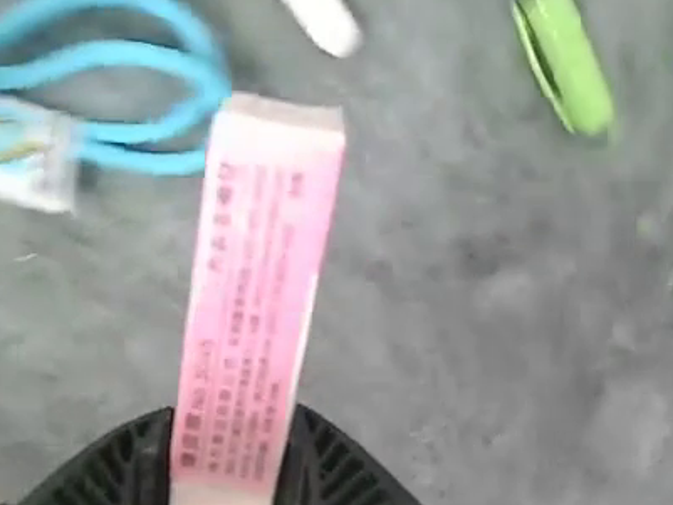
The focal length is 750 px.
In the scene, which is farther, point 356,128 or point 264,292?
point 356,128

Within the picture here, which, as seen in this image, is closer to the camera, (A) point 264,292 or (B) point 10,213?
(A) point 264,292

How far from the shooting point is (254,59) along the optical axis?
221 millimetres

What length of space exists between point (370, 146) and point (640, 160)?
8.4 centimetres

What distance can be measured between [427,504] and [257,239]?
0.18 meters

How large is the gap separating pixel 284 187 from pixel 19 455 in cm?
17.7

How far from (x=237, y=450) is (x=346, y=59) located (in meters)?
0.14

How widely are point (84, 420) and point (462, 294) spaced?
0.13 m

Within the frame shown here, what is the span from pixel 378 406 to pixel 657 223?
0.10 meters

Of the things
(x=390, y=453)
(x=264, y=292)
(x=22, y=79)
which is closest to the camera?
(x=264, y=292)

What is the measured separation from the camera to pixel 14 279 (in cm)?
22.2

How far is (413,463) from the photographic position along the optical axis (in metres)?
0.25

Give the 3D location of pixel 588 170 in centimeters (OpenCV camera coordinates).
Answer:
(7.7, -2.5, 24.2)

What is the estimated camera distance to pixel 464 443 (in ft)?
0.83

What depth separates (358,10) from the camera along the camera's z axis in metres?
0.22

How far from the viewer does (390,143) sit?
0.760 ft

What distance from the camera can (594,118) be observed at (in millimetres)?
233

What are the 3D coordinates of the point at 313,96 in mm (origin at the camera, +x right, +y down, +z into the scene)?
(-7, -45, 226)

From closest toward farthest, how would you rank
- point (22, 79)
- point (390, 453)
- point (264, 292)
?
point (264, 292), point (22, 79), point (390, 453)

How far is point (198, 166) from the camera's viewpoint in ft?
0.72

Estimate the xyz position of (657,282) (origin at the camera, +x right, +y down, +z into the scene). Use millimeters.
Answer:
(102, 10, 253)

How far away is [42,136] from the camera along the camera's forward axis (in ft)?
0.71
